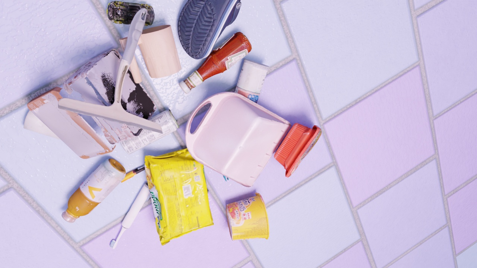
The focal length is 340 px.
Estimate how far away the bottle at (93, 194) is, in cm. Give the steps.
Endpoints: (120, 163), (65, 220)
Actual size ≈ 20.2 cm
Size in pixels = √((120 − 65)² + (220 − 163)²) = 79 px
Distance from the camera = focal length × actual size ÷ size in pixels = 340 × 20.2 ÷ 79 = 86.9 cm
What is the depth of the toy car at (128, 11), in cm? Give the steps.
Endpoints: (107, 11), (154, 16)
Actual size ≈ 10.8 cm
Size in pixels = √((154 − 107)² + (16 − 11)²) = 47 px
Distance from the camera = focal length × actual size ÷ size in pixels = 340 × 10.8 ÷ 47 = 78.1 cm
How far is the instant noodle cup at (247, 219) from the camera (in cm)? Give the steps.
Endpoints: (255, 192), (255, 238)
Actual size ≈ 13.8 cm
Size in pixels = 238 − 192 = 46 px
Distance from the camera = focal length × actual size ÷ size in pixels = 340 × 13.8 ÷ 46 = 102.0 cm
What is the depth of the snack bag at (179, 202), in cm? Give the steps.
Endpoints: (171, 152), (186, 233)
Actual size ≈ 22.3 cm
Size in pixels = √((186 − 171)² + (233 − 152)²) = 82 px
Distance from the camera = focal length × actual size ÷ size in pixels = 340 × 22.3 ÷ 82 = 92.5 cm
